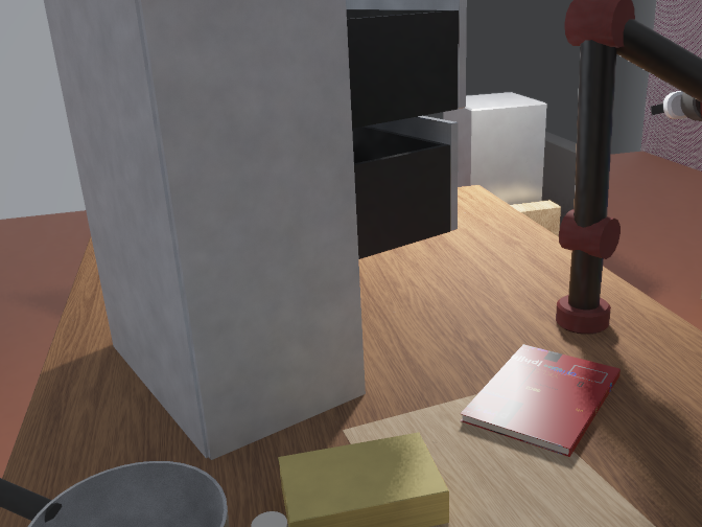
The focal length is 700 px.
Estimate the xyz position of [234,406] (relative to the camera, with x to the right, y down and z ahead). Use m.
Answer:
(-0.136, 0.167, 0.824)

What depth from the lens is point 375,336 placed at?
3.582 feet

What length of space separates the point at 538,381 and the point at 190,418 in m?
0.450

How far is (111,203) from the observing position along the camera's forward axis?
0.895m

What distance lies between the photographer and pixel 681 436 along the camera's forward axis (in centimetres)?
81.8

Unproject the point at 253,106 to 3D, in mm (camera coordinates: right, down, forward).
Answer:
(-101, -163, 730)

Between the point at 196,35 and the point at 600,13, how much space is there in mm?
518

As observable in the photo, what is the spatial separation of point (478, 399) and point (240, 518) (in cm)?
33.3

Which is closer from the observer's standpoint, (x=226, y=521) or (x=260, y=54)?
(x=226, y=521)

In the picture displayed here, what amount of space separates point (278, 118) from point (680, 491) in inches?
22.93

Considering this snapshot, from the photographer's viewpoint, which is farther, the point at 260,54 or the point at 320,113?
the point at 320,113

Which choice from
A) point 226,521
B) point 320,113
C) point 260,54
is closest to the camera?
point 226,521

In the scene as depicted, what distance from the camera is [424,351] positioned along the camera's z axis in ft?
3.405

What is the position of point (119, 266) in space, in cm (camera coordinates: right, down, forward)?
(-30.9, 0.4, 94.2)

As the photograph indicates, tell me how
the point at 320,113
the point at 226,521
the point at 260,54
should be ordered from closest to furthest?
the point at 226,521
the point at 260,54
the point at 320,113

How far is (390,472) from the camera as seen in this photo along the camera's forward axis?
0.725 metres

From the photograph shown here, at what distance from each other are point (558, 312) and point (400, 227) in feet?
1.071

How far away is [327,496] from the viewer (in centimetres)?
69.7

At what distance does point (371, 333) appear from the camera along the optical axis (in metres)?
1.102

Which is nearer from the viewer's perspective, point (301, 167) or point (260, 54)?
point (260, 54)

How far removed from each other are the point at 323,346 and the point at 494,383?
0.238 m

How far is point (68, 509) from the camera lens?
2.126 feet

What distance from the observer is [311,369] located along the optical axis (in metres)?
0.875
